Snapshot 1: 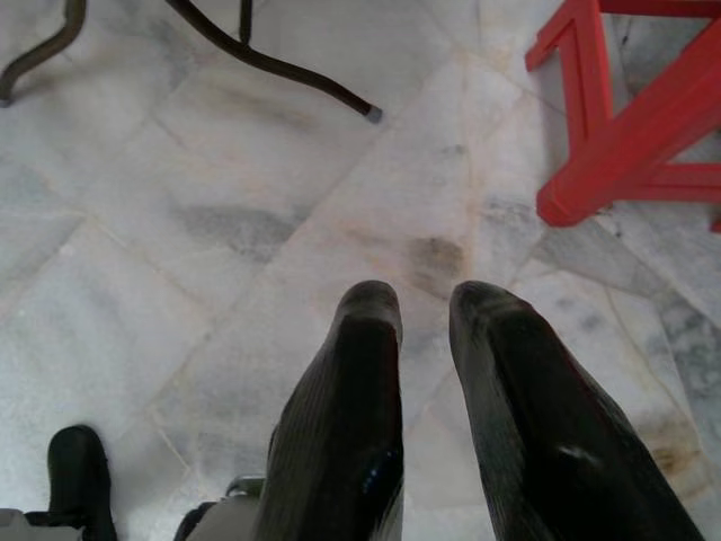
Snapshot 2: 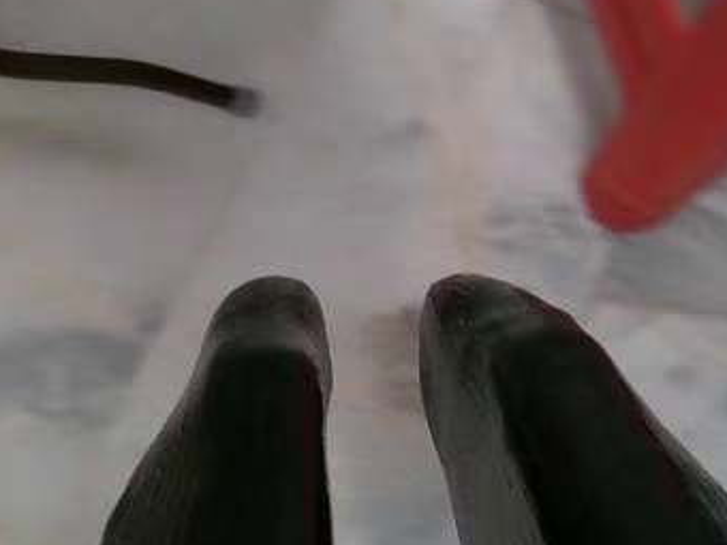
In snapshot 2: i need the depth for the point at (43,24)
Approx. 821 millimetres

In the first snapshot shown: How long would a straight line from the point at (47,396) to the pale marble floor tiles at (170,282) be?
Approx. 234 millimetres

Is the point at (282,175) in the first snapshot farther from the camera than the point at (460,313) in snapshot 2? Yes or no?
Yes

